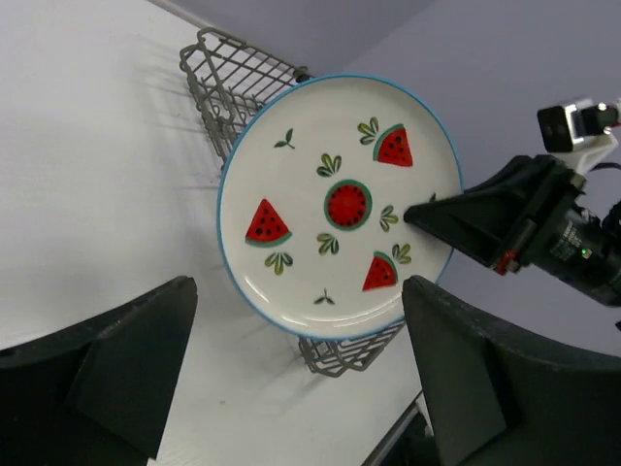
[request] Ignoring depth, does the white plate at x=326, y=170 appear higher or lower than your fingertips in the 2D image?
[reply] higher
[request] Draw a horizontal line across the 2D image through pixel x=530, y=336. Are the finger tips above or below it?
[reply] above
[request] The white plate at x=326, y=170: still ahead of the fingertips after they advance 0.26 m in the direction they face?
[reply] nope
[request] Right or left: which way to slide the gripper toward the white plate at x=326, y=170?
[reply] right
